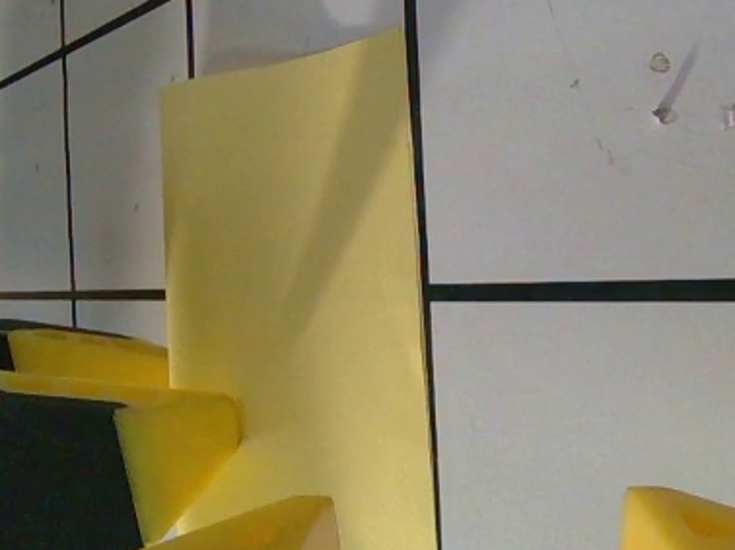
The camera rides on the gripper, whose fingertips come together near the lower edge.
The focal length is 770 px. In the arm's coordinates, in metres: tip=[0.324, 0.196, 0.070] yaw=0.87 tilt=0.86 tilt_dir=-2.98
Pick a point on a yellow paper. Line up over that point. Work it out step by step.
Yellow paper: at (292, 259)
Where the gripper would land: (693, 450)
Error right in the picture ≈ -0.115 m
Error up in the picture ≈ 0.038 m
Picture right, in the arm's axes = (cos(yaw), sin(yaw)) = (cos(0.87), sin(0.87)) = (0.645, 0.764)
Picture up, in the arm's axes = (-sin(yaw), cos(yaw)) = (-0.764, 0.645)
Move = error right * picture right + error up * picture up = -0.115 * (0.645, 0.764) + 0.038 * (-0.764, 0.645) = (-0.103, -0.063) m
Target = tip + move = (0.324, 0.196) + (-0.103, -0.063) = (0.221, 0.133) m
Distance to move = sqrt((-0.103)^2 + (-0.063)^2) = 0.121 m
Lined up before moving (within 0.02 m)? 0.121 >= 0.02, so no
